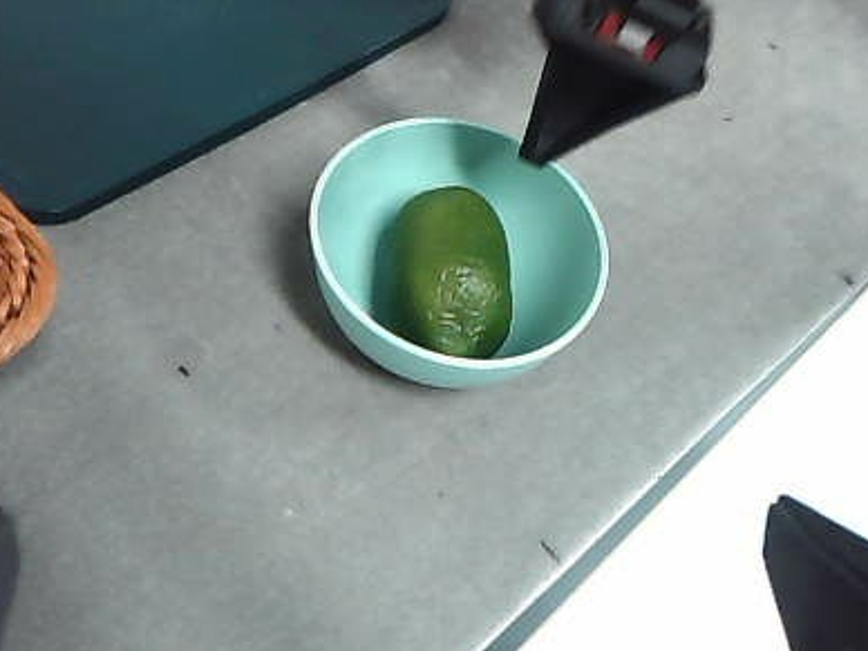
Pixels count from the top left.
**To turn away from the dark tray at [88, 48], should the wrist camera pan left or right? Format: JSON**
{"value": "right"}

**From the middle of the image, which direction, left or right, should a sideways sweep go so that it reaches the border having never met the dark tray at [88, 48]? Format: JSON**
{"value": "right"}

